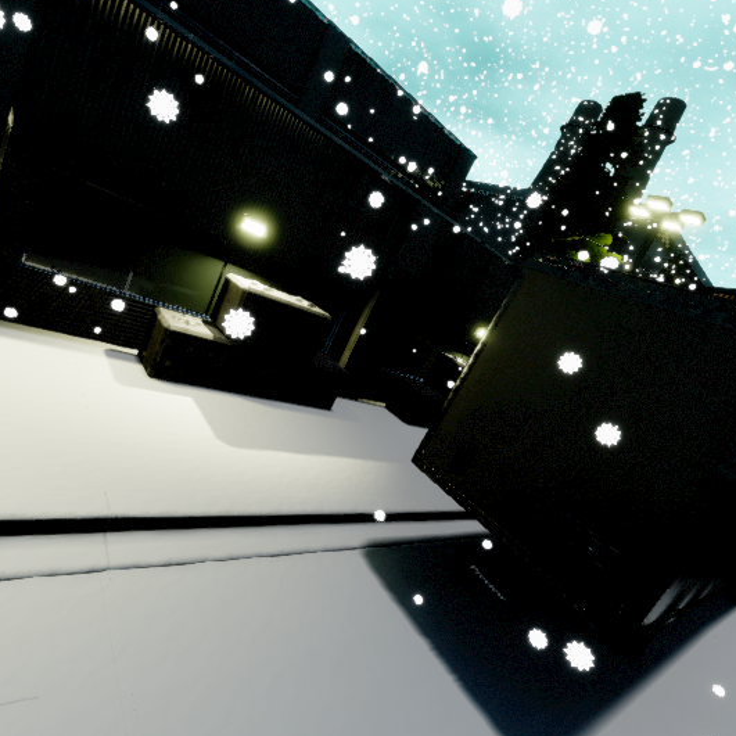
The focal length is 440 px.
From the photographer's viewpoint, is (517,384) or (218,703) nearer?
(218,703)

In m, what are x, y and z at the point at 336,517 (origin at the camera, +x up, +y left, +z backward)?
(-2.00, 0.43, -5.90)

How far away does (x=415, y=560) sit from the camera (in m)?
6.19

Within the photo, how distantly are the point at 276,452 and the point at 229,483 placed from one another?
4.47 ft

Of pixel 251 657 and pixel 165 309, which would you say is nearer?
pixel 251 657

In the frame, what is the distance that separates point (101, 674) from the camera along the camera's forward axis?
2.97 metres

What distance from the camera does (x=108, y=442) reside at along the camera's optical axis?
4.95 m

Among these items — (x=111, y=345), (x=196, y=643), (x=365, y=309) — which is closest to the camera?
(x=196, y=643)

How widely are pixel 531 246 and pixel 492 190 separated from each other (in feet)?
87.2

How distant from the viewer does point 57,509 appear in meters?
3.69

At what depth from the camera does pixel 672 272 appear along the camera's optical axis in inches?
1137

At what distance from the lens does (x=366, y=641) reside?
4.40 m

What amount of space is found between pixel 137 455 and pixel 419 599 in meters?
3.50

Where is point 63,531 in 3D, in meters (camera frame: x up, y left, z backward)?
(-1.44, 2.68, -3.76)

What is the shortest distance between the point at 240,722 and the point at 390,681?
1.49 meters

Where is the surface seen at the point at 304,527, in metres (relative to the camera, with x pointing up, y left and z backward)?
(-2.00, 0.81, -5.53)

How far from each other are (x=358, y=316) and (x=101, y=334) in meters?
5.45

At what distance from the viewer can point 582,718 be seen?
4844 millimetres

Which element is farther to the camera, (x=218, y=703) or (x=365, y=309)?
(x=365, y=309)

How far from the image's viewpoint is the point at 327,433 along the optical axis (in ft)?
27.6

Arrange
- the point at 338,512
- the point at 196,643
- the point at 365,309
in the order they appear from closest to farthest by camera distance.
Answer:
the point at 196,643, the point at 338,512, the point at 365,309

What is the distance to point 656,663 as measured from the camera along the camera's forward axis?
6661mm

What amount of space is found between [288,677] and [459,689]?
5.99 feet
